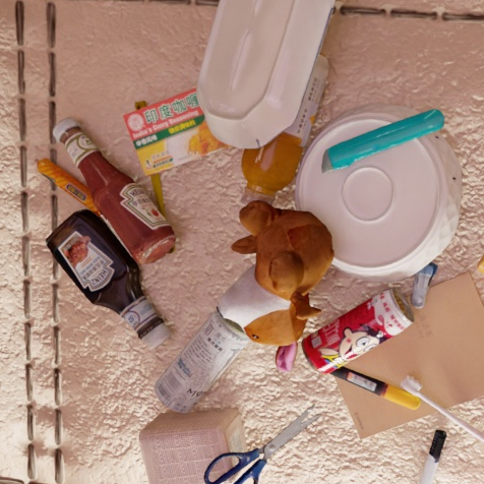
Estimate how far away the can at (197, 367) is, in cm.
118.2
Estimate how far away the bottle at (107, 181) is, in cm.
114.7
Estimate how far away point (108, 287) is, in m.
1.171
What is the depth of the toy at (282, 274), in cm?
108.1
